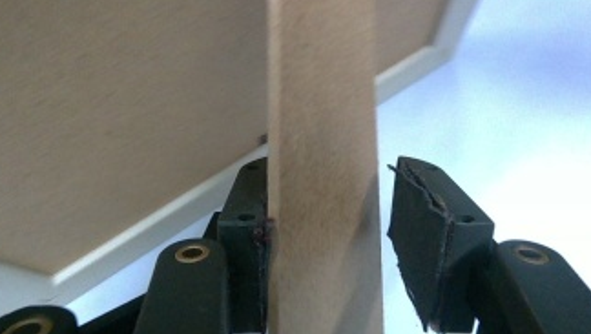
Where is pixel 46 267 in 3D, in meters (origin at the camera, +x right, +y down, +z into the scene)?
(-0.107, 0.043, 0.169)

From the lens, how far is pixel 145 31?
0.380ft

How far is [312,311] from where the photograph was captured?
0.079m

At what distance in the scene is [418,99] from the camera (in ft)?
0.715

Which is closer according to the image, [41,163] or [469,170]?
[41,163]

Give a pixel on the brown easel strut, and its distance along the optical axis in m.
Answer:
(321, 177), 0.083 m

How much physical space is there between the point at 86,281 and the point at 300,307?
0.469 ft

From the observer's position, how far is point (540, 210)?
186 millimetres

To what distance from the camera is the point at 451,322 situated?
0.076 meters

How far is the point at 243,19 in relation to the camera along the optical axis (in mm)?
134

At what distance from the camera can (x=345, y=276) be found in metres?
0.085

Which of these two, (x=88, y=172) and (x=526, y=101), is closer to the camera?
(x=88, y=172)

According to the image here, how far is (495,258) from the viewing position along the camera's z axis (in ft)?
0.222

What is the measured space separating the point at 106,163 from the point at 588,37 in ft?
0.873

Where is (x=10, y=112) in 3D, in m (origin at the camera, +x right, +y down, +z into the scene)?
(-0.079, -0.015, 0.110)

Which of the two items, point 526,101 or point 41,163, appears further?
point 526,101

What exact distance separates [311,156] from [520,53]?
0.667 feet

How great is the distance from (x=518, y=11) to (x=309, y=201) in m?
0.234
